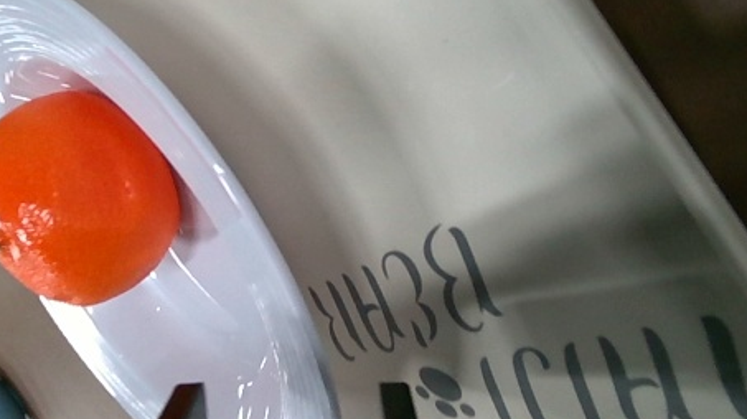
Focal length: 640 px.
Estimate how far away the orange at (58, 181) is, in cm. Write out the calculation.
True size ≈ 7.3 cm
Edges: (4, 115), (141, 280)
Size in pixels = √((141 − 4)² + (280 − 115)²) = 214 px
Depth = focal length × true size / size in pixels = 640 × 7.3 / 214 = 21.8 cm
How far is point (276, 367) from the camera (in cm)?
24.5
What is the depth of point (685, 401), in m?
0.14
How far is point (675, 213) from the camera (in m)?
0.12
